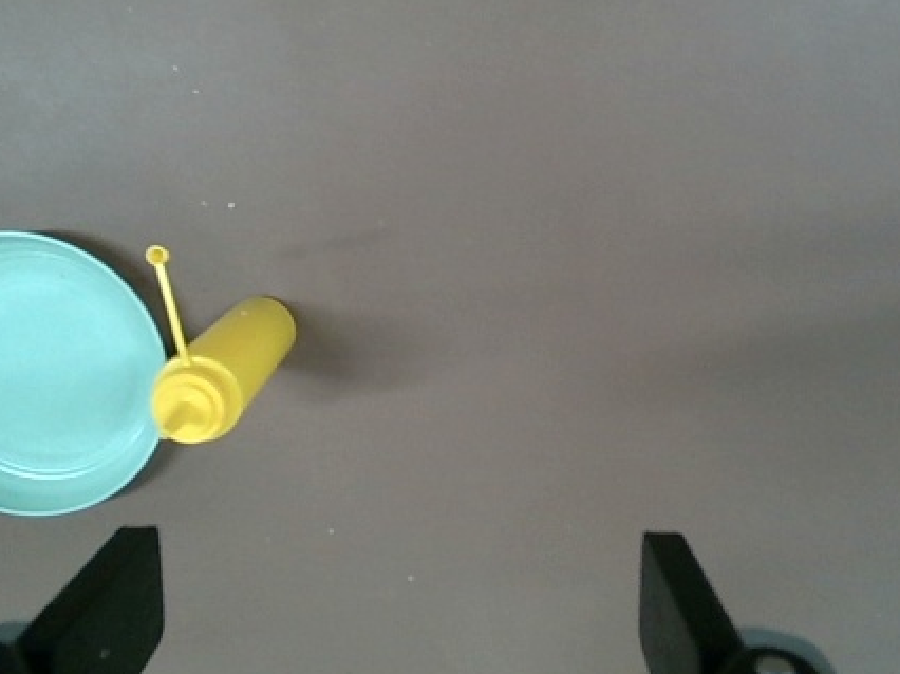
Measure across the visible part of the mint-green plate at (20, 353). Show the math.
Actual span ≈ 19.7 cm
Edges: (19, 233), (19, 514)
Span in pixels = 514 − 233 = 281 px
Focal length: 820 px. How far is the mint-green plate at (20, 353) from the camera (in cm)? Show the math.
Distance = focal length × actual span / span in pixels = 820 × 19.7 / 281 = 57.5 cm
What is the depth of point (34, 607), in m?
0.600
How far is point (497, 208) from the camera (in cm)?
54.3
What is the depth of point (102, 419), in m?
0.567
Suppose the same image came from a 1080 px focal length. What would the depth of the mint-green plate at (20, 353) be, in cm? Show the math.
Distance = focal length × actual span / span in pixels = 1080 × 19.7 / 281 = 75.7 cm
